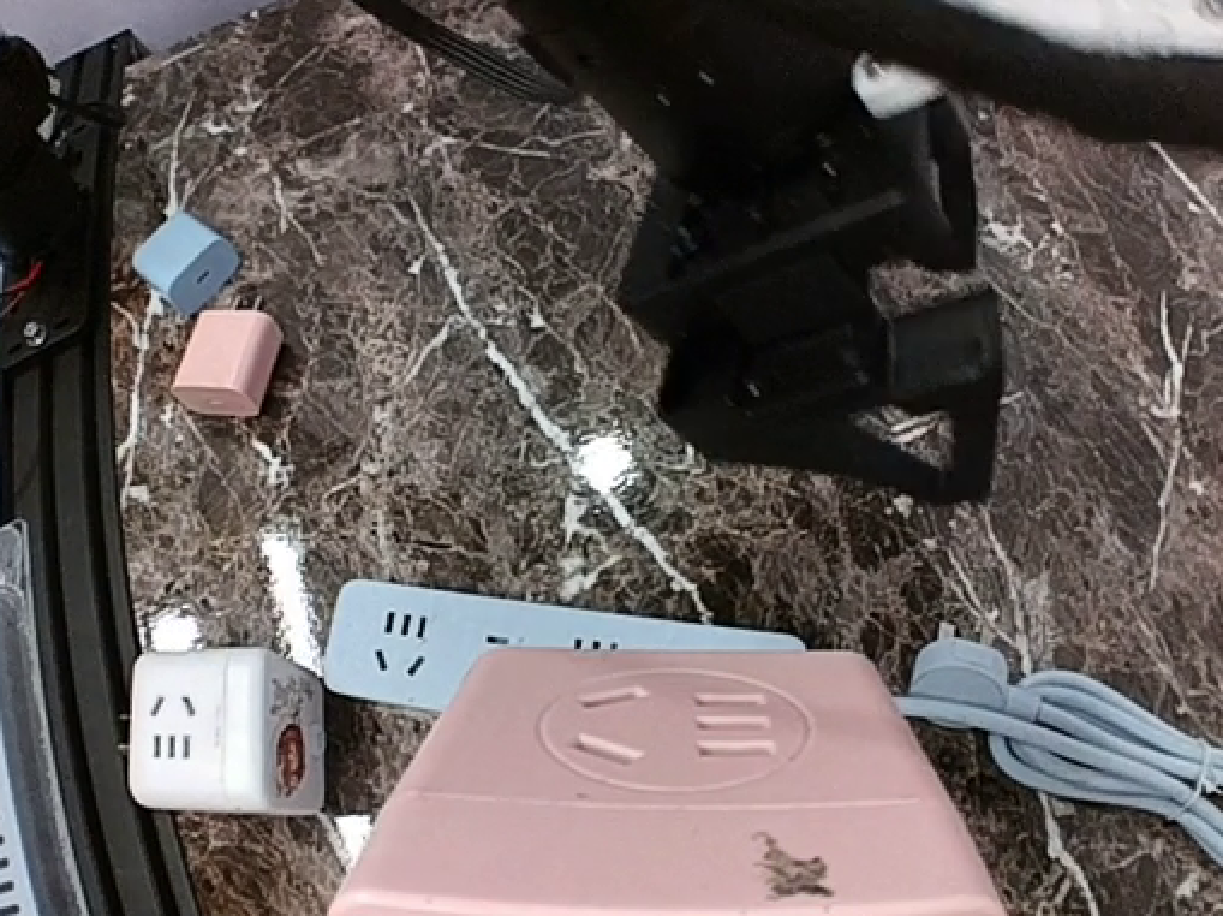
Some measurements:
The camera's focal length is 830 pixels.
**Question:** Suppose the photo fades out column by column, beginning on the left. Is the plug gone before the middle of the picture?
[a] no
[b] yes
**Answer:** a

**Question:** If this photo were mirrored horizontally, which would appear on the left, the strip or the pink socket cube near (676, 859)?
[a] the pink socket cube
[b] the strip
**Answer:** a

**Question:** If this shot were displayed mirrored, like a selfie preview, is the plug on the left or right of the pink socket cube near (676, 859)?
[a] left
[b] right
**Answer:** a

